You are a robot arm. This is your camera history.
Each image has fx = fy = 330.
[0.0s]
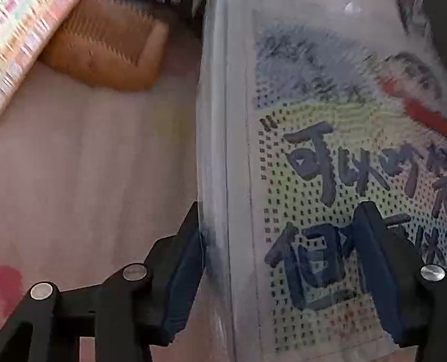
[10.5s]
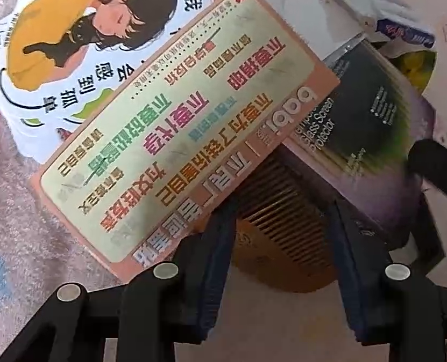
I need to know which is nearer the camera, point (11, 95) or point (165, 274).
point (165, 274)

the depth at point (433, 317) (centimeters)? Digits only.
5.7

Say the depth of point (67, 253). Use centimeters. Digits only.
11.2

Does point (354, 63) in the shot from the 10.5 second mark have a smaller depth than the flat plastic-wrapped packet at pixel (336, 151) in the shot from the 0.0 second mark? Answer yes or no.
No.

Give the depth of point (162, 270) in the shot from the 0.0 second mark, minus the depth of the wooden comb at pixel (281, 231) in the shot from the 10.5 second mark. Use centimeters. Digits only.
-5.2

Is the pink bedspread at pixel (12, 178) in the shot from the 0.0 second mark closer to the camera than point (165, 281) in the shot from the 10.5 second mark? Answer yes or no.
No.

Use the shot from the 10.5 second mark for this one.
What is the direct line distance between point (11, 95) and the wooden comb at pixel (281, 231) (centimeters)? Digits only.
12.2

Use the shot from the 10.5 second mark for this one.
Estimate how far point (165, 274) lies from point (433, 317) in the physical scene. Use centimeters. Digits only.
6.4

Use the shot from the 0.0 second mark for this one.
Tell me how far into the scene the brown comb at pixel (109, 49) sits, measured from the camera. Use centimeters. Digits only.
14.3

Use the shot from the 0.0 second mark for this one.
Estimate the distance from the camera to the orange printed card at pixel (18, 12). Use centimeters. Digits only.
11.7

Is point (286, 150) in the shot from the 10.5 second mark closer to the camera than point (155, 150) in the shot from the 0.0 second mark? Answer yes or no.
Yes.

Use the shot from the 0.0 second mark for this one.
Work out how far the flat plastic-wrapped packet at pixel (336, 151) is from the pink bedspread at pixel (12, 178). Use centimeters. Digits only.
14.2

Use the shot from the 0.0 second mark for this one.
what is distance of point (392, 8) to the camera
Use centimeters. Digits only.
25.0

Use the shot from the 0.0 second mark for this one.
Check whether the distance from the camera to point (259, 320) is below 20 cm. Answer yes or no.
Yes.

